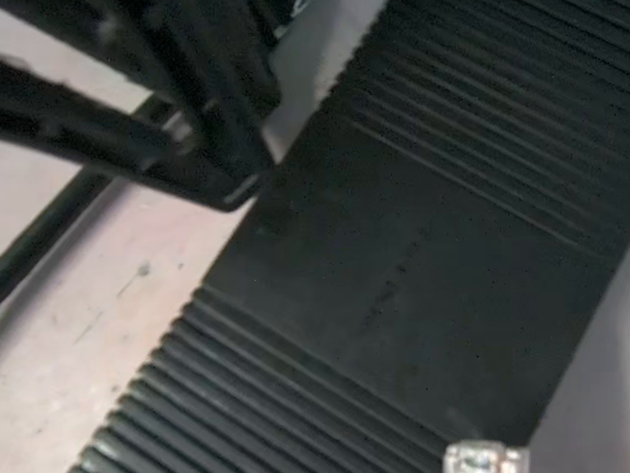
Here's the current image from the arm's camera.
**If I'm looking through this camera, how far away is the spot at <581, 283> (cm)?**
10.2 cm

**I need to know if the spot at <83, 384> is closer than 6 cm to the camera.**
no

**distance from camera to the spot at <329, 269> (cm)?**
11.9 cm

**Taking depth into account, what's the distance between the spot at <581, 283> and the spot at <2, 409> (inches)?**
5.2 in

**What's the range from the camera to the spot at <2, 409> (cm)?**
14.7 cm

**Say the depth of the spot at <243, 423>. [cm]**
11.0 cm

